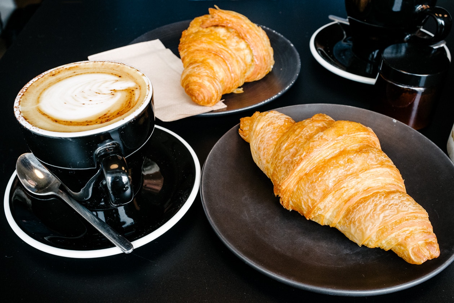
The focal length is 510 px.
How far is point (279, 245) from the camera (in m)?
0.343
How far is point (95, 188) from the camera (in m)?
0.352
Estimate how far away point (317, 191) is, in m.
0.355
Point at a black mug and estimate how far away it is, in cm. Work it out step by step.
Pixel: (104, 135)
Opposite edges: (66, 64), (120, 205)
Size in pixels = √((120 − 66)² + (205 − 64)²) = 151 px
Actual size ≈ 10.1 cm
Depth = focal length × actual size ÷ size in pixels = 510 × 10.1 ÷ 151 = 34.1 cm
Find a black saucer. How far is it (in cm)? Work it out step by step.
Pixel: (134, 215)
Opposite edges: (19, 236), (199, 176)
Size in pixels = √((199 − 19)² + (236 − 176)²) = 190 px
Actual size ≈ 13.3 cm
Depth = focal length × actual size ÷ size in pixels = 510 × 13.3 ÷ 190 = 35.7 cm
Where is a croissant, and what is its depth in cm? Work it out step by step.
Pixel: (341, 181)
Opposite edges: (243, 117), (439, 251)
Size in pixels = √((439 − 243)² + (251 − 117)²) = 237 px
Actual size ≈ 16.7 cm
Depth = focal length × actual size ÷ size in pixels = 510 × 16.7 ÷ 237 = 35.9 cm
